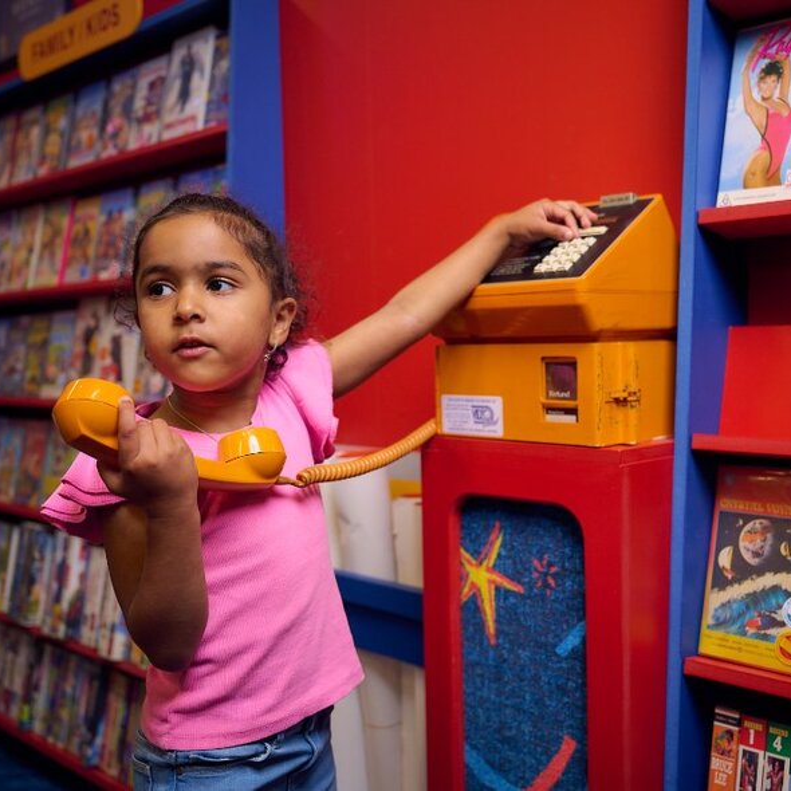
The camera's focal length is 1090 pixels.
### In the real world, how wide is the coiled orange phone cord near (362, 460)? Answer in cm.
1.7 cm

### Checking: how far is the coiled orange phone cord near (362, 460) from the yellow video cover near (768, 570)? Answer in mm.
438 mm

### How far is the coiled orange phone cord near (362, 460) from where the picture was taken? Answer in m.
1.125 m

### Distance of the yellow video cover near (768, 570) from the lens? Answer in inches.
44.8 in

